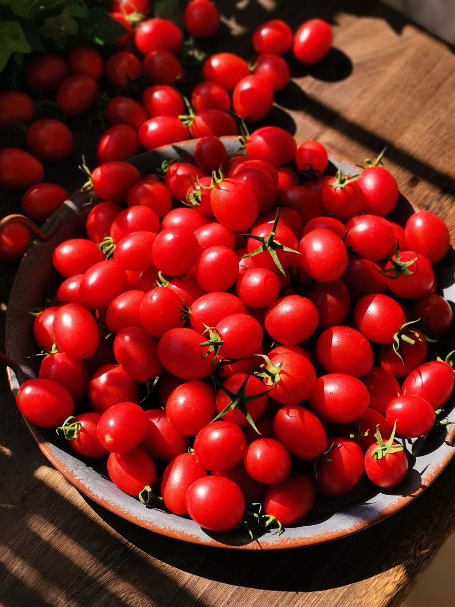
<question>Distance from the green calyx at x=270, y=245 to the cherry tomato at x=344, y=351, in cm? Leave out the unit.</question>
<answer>6.8</answer>
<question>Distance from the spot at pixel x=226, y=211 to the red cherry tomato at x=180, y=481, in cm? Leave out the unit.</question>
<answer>14.9</answer>
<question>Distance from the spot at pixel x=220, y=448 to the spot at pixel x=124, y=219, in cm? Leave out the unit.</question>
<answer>15.2</answer>
